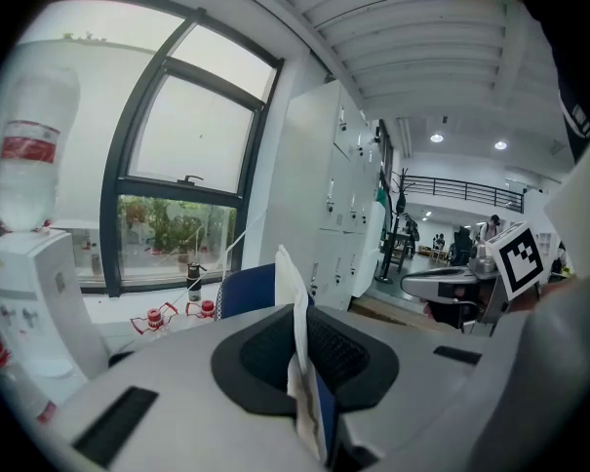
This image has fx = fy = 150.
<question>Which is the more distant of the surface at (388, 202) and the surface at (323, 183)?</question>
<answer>the surface at (388, 202)</answer>
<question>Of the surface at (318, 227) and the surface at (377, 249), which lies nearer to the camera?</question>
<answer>the surface at (318, 227)</answer>
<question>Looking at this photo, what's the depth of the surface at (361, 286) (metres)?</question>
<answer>1.49 m</answer>
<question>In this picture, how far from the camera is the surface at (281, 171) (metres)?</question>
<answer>0.93 m</answer>
